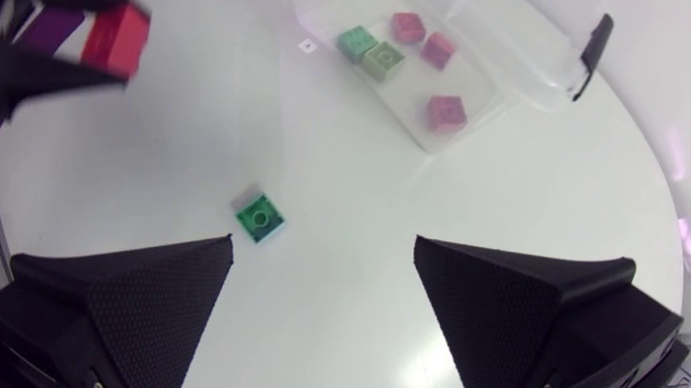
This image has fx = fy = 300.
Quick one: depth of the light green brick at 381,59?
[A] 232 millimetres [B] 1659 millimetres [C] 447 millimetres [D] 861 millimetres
[A] 232 millimetres
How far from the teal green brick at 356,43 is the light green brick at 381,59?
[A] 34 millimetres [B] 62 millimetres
[A] 34 millimetres
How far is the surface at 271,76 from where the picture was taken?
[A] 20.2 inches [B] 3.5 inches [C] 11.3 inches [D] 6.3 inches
[C] 11.3 inches
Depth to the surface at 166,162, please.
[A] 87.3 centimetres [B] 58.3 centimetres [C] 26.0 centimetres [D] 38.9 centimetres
[C] 26.0 centimetres
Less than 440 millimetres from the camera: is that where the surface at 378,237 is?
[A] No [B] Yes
[B] Yes
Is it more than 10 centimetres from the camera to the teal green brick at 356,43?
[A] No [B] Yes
[B] Yes
